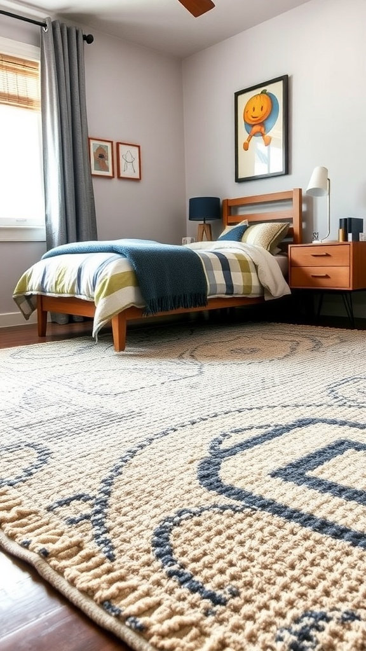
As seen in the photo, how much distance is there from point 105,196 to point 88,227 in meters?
0.49

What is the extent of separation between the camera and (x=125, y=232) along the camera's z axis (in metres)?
4.86

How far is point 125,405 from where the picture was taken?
1618mm

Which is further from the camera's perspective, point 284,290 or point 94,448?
point 284,290

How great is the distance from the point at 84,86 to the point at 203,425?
3772 millimetres

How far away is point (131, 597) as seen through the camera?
685 millimetres

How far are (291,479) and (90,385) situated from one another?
1041 millimetres

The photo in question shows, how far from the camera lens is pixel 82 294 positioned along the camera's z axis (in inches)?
110

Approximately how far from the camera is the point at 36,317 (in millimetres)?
4273

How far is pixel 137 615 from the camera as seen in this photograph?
0.66 metres

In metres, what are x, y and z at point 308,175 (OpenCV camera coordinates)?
(1.02, -1.22, 4.22)

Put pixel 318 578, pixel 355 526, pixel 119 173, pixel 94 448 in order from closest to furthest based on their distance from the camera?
pixel 318 578, pixel 355 526, pixel 94 448, pixel 119 173

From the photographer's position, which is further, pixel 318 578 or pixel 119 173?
pixel 119 173

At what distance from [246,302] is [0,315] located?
1.95 meters

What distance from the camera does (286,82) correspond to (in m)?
4.26

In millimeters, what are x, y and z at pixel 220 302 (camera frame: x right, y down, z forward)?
(232, -138, 3193)

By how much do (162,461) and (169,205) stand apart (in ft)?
14.3

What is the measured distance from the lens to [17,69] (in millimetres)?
4047

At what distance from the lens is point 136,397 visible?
1733mm

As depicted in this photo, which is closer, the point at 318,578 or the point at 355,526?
the point at 318,578

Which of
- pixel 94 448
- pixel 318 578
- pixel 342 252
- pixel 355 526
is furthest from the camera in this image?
pixel 342 252

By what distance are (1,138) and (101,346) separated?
2186mm

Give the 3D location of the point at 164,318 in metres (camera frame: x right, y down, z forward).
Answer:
(-0.14, -0.06, 3.96)
